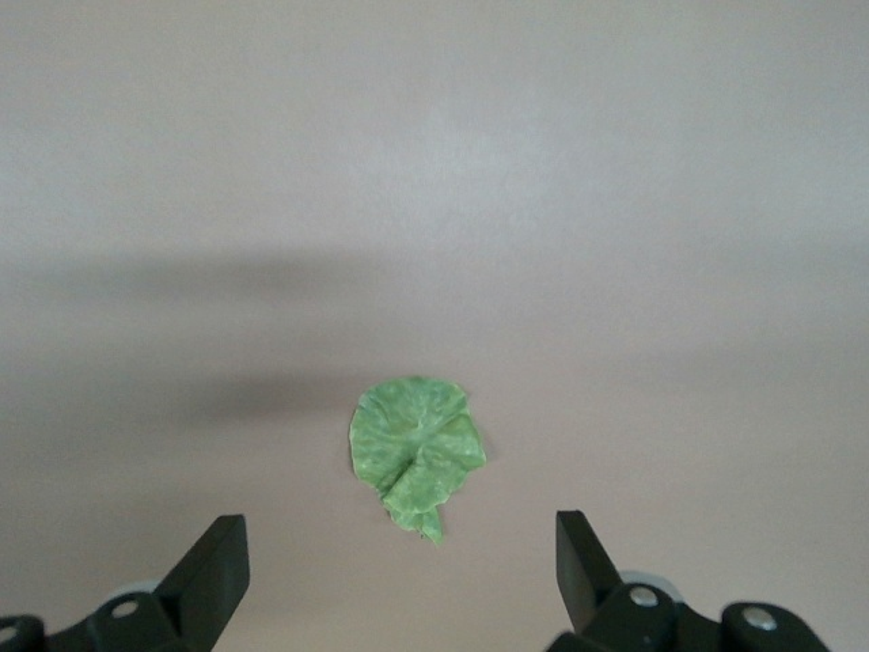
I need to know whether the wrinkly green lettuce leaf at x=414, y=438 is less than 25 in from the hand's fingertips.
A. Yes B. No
A
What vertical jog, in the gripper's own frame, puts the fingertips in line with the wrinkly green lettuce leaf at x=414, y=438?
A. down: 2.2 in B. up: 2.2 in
A
